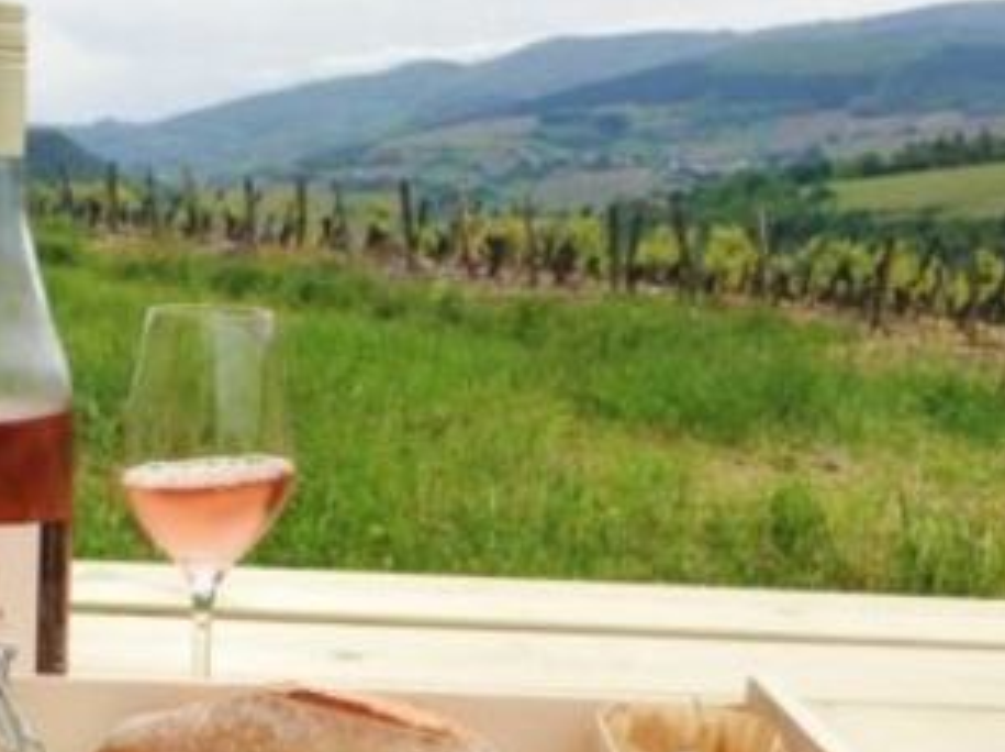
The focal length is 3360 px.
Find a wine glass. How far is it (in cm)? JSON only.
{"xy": [205, 443], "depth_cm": 132.2}
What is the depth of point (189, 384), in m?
1.317
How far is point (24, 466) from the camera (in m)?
1.333
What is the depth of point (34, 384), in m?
1.393
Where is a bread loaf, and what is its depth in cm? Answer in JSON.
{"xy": [304, 750], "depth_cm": 127.2}
